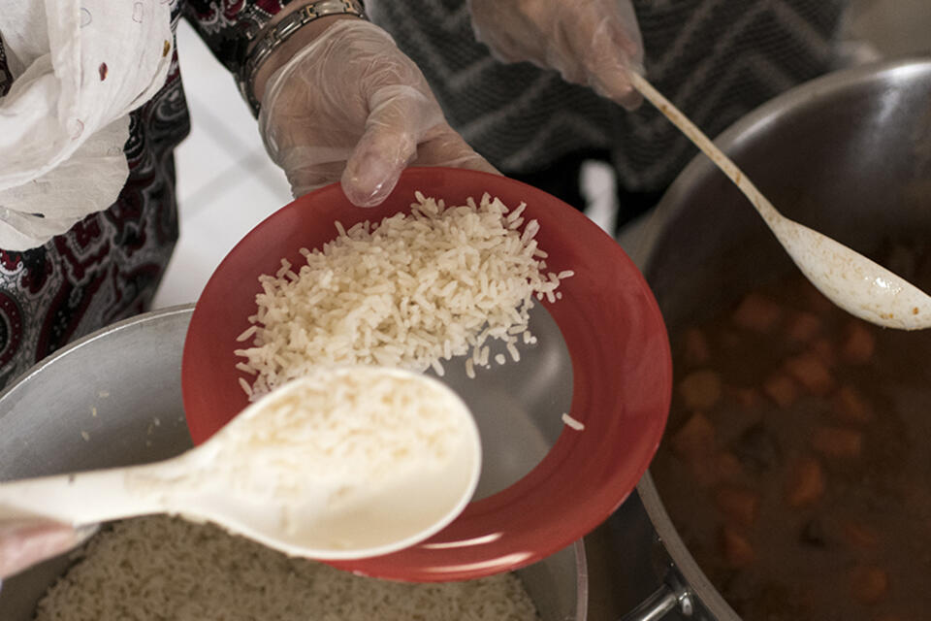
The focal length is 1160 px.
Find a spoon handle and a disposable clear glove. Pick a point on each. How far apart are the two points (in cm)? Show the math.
Spoon handle: at (709, 149), depth ≈ 60.4 cm
Disposable clear glove: at (356, 116), depth ≈ 61.1 cm
Offset in the image plane ≈ 18.6 cm
Depth offset = 61.1 - 60.4 = 0.7 cm
Total distance = √(offset in the image plane² + depth offset²) = √(18.6² + 0.7²) = 18.6 cm
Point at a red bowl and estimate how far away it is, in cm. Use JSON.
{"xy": [585, 323], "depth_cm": 54.9}
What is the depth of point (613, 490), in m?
0.493
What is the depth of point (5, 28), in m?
0.488
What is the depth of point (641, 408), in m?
0.510
